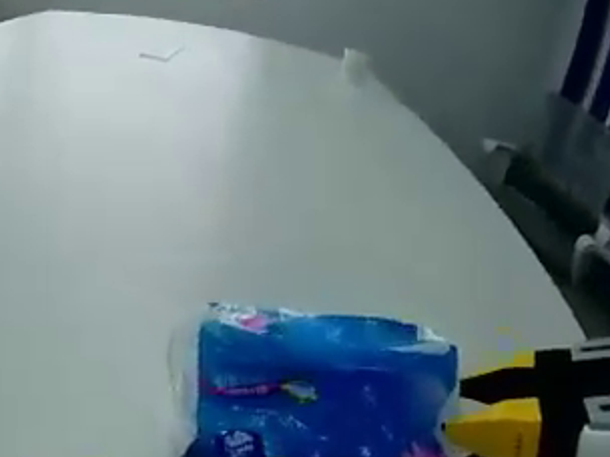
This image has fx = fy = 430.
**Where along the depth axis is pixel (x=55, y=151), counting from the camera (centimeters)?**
approx. 33.4 centimeters

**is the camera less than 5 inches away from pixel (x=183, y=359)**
no

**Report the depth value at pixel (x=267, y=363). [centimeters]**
approx. 17.7 centimeters

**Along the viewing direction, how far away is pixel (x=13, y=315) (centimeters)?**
approx. 18.8 centimeters

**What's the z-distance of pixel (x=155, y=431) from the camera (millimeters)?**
approx. 165 millimeters

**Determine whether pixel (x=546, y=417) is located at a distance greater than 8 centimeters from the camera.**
yes

